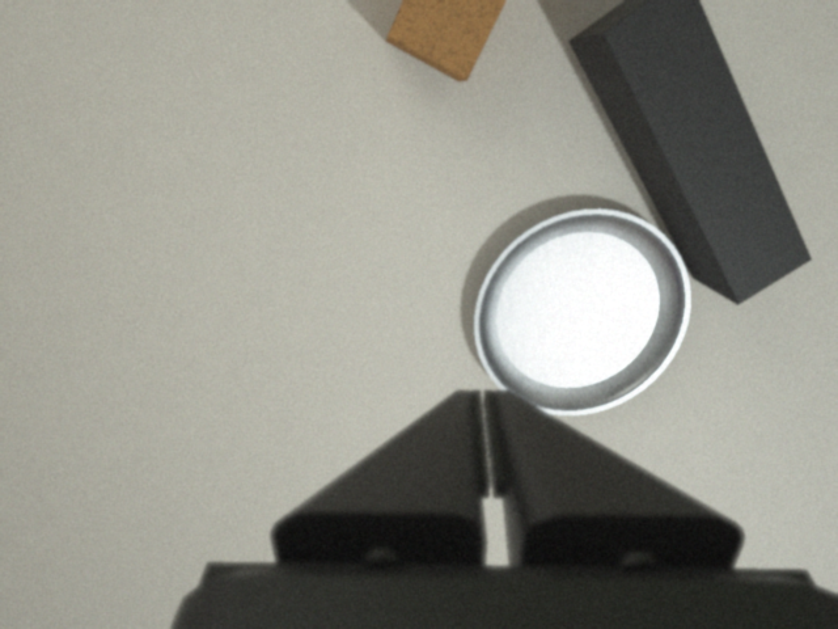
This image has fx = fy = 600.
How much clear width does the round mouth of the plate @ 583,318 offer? 13.8 centimetres
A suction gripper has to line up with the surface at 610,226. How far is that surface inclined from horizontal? 24°
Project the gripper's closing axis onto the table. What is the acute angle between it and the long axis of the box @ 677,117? 56°
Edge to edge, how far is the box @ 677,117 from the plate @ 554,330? 0.4 centimetres
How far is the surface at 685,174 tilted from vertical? 90°
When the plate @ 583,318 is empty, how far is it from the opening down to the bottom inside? 1.0 centimetres
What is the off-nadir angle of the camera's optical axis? 21°
